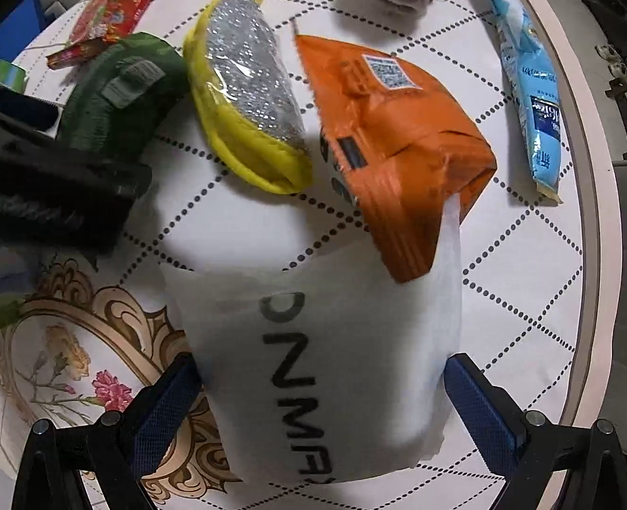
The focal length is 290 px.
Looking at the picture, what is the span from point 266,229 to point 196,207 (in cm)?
3.4

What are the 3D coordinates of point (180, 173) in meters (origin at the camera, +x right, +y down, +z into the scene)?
(-0.061, -0.038, 0.120)

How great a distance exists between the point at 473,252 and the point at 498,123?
0.217 feet

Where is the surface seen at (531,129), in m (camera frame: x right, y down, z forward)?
(0.101, -0.061, 0.098)

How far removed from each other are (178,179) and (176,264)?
0.04 meters

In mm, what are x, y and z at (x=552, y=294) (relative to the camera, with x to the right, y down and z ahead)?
(124, 18, 112)

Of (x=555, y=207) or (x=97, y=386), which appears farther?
(x=97, y=386)

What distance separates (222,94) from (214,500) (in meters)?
0.22

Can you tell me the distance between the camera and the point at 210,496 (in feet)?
0.43

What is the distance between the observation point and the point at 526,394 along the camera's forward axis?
0.12 metres

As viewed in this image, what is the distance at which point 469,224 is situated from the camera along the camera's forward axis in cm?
11.4

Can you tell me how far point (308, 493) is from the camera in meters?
0.13

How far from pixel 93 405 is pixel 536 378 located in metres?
0.28

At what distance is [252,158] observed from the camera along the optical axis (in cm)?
9.9

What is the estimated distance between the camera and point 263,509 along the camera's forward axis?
0.13 m

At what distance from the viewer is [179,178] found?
0.12 m

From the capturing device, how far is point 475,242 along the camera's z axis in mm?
114

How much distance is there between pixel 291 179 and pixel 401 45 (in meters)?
0.09

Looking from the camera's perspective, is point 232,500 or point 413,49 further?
point 232,500

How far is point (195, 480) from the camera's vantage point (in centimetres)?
13.1

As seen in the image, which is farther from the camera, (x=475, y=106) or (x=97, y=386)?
(x=97, y=386)
